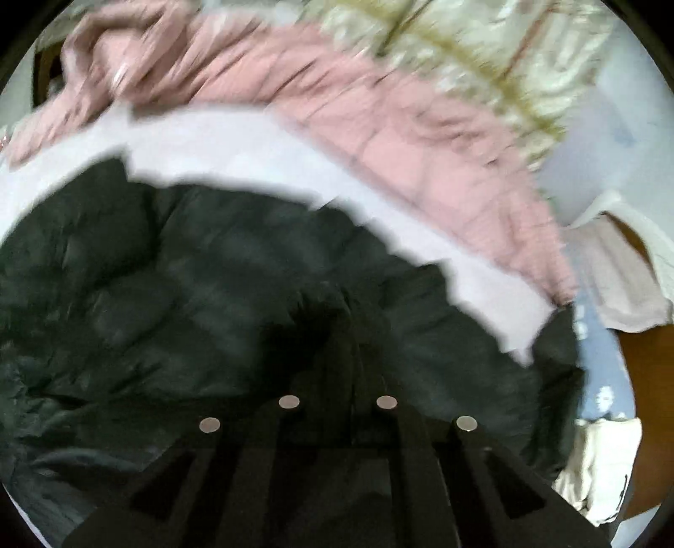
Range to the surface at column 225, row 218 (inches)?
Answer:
8.5 inches
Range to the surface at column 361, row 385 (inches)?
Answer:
3.7 inches
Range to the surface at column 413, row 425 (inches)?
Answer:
2.6 inches
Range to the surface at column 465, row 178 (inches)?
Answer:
15.6 inches
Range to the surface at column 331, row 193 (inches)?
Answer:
13.6 inches
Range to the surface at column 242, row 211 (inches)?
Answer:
8.8 inches
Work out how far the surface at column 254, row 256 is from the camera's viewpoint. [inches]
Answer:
8.1 inches
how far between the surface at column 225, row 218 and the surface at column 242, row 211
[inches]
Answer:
0.7 inches
